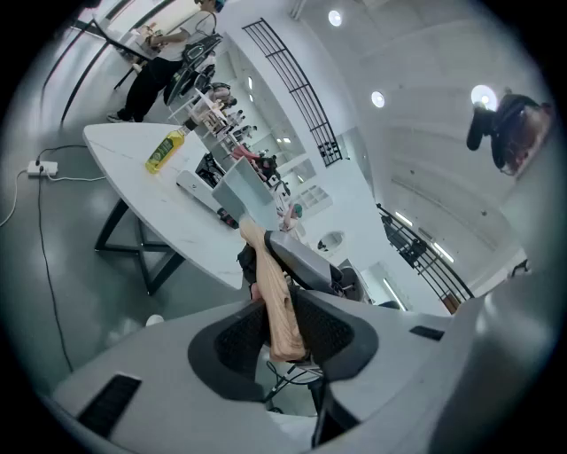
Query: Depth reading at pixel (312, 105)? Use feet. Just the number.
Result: 11.7
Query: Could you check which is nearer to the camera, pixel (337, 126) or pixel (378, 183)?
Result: pixel (337, 126)
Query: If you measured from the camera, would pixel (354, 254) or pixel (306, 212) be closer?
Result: pixel (354, 254)
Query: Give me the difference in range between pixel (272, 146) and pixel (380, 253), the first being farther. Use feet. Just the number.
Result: 9.1
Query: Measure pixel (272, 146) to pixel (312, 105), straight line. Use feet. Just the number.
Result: 6.9
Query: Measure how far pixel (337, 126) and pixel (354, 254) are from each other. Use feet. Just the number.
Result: 15.4
